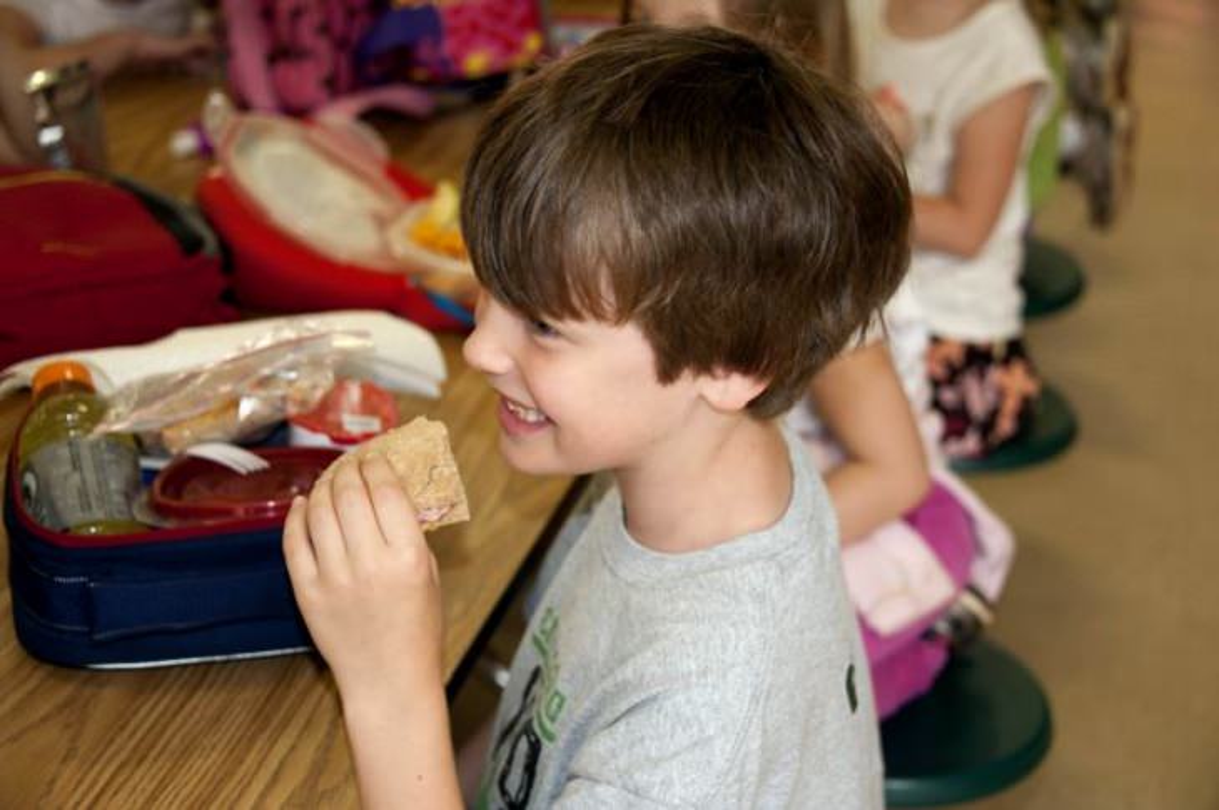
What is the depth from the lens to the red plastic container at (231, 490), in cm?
104.2
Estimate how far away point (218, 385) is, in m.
1.14
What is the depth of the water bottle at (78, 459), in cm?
101.1
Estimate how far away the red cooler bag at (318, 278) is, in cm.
149.2
